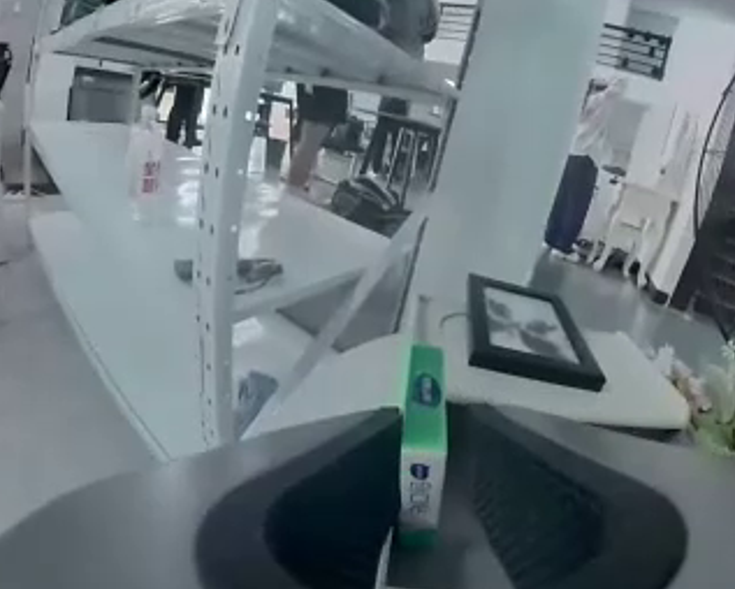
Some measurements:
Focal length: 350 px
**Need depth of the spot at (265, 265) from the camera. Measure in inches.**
The camera is 23.5 in from the spot at (265, 265).

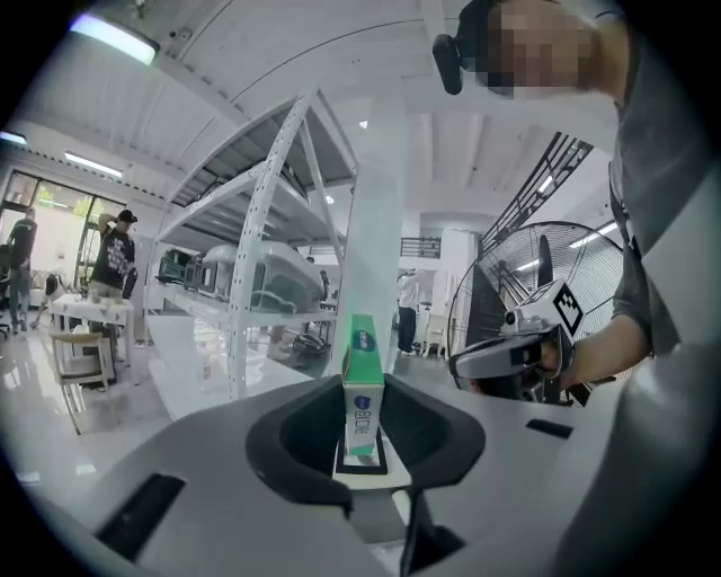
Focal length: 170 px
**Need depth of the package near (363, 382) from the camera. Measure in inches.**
The camera is 3.6 in from the package near (363, 382).

